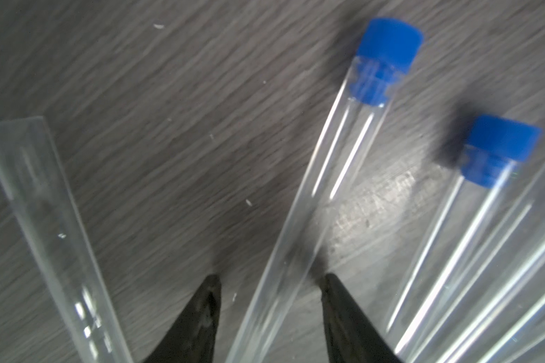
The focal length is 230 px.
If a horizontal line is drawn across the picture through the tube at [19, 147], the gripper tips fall below it.
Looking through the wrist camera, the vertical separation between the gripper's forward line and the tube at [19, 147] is 54 mm up.
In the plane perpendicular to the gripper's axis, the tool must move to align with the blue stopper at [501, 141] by 75 mm right and 60 mm up.
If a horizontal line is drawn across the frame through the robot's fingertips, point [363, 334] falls below it.
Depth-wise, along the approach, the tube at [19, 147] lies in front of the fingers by 14 mm.
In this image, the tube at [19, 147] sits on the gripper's left.
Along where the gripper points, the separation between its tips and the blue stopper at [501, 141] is 5 mm.
